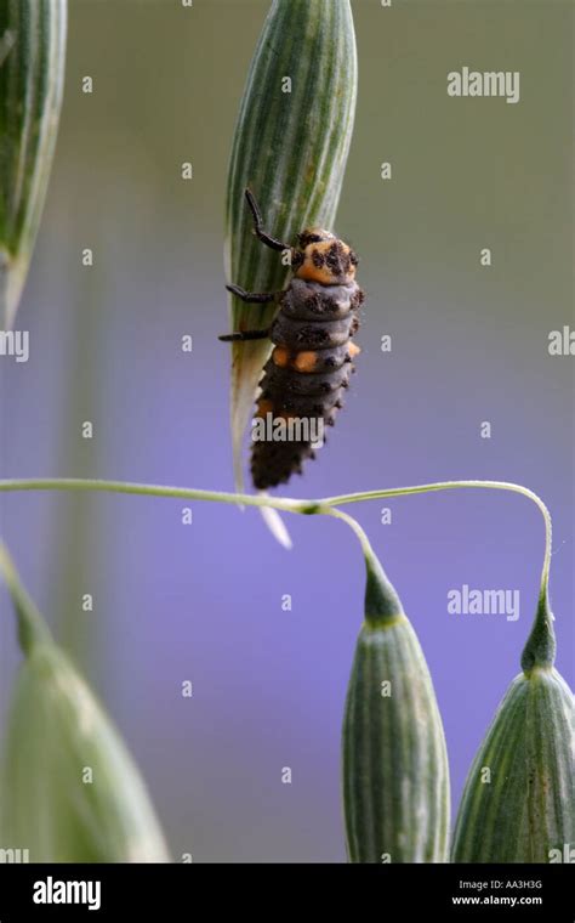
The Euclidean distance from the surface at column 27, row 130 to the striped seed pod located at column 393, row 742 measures 2.9 cm.
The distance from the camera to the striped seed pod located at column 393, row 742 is 6.7 cm.
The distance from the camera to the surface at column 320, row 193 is 6.8 cm.
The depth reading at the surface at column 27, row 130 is 6.4 cm.
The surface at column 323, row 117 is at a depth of 6.7 cm.
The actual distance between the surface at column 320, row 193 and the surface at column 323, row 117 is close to 0.3 cm.
